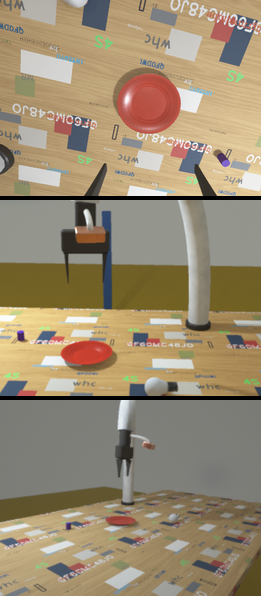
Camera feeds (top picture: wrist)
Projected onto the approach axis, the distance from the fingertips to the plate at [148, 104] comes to 226 mm.
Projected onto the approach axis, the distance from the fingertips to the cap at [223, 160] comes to 209 mm.
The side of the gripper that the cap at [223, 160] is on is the right.
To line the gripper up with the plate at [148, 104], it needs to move 4 mm left.
